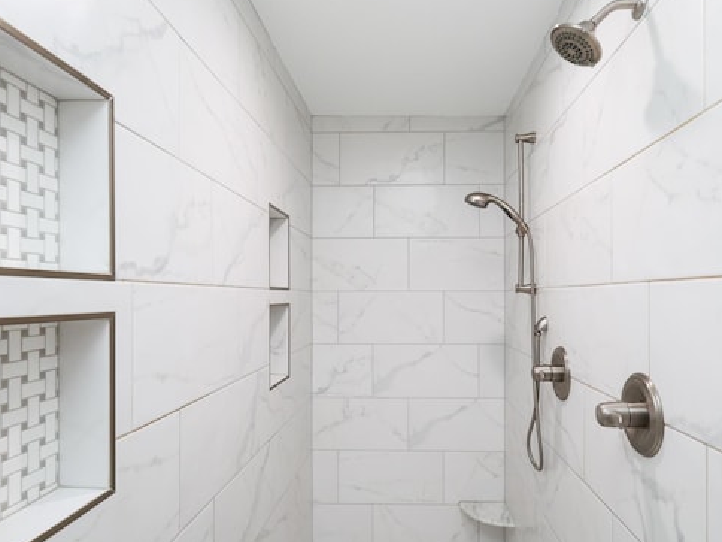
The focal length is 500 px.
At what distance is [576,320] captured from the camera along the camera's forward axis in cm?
145

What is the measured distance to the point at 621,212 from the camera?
112 centimetres

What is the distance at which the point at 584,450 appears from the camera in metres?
1.36

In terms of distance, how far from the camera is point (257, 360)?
168 centimetres

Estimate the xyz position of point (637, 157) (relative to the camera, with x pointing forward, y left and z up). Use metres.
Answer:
(1.04, -0.59, 0.24)

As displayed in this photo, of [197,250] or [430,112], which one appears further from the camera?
[430,112]

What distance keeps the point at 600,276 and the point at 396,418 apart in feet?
5.35

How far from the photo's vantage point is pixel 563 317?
159 centimetres

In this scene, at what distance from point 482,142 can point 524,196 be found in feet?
2.11

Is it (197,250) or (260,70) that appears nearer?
(197,250)

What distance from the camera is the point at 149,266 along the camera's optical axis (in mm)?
1001

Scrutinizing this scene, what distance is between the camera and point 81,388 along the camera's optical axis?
2.80 feet

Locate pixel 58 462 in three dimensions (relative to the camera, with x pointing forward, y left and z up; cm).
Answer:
(85, 50, -32)

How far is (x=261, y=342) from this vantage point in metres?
1.73

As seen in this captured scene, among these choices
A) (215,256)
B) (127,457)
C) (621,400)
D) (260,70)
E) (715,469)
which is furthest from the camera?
(260,70)

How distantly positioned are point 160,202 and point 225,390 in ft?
1.90

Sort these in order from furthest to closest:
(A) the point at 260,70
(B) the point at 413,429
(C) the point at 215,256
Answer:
(B) the point at 413,429 → (A) the point at 260,70 → (C) the point at 215,256

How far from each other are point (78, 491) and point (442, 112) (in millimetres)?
2334

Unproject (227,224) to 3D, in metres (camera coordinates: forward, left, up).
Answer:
(1.43, 0.37, 0.13)

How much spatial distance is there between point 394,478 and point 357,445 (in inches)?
10.4

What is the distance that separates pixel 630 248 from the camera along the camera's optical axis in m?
1.07

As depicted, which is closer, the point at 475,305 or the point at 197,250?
the point at 197,250

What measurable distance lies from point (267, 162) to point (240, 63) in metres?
0.37
